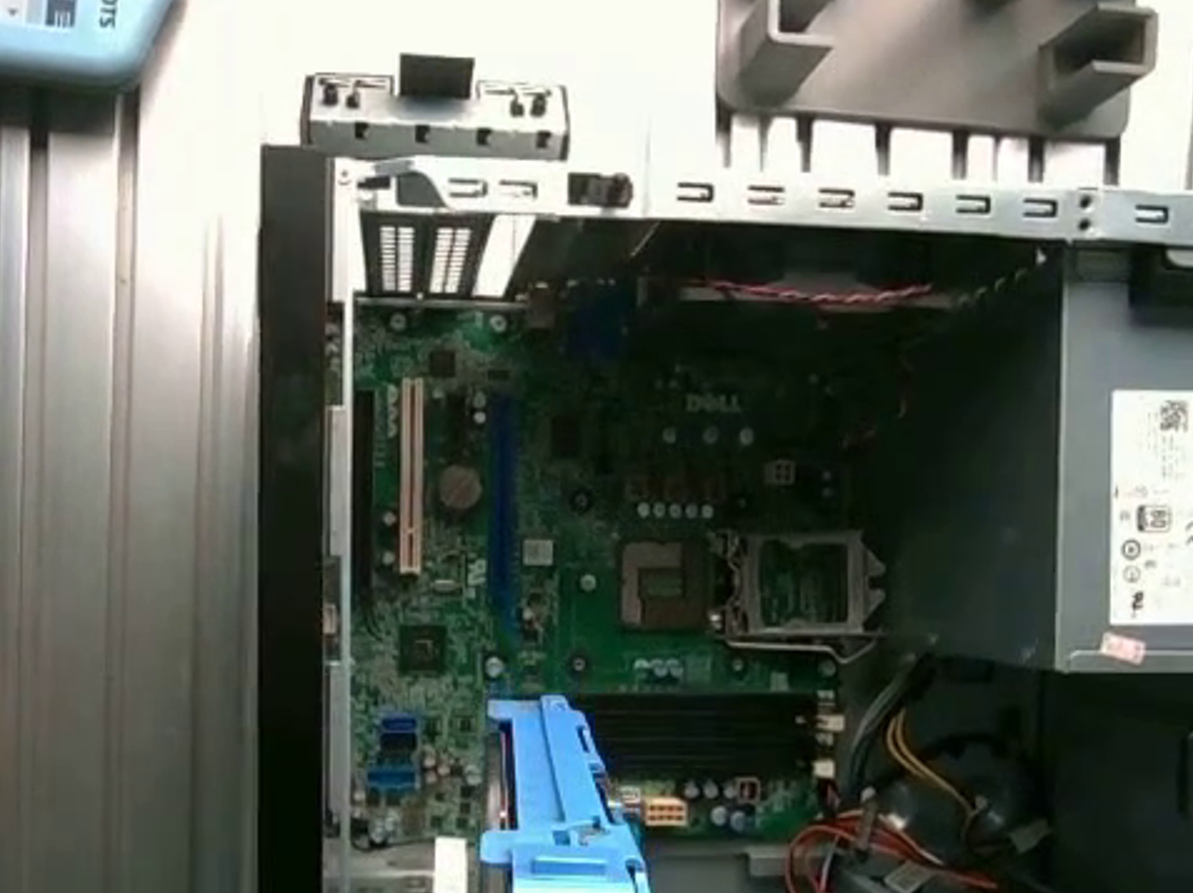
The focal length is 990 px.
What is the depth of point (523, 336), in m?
0.445
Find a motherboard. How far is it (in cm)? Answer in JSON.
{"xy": [606, 486], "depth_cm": 45.2}
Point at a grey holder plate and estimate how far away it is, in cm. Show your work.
Pixel: (1016, 53)
Opposite edges: (719, 56), (1154, 56)
Apparent size = 1154 - 719 = 435 px
Real size: about 19.2 cm
Depth = focal length * real size / apparent size = 990 * 19.2 / 435 = 43.7 cm
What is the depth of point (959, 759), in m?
0.479
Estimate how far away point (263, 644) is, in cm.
29.0
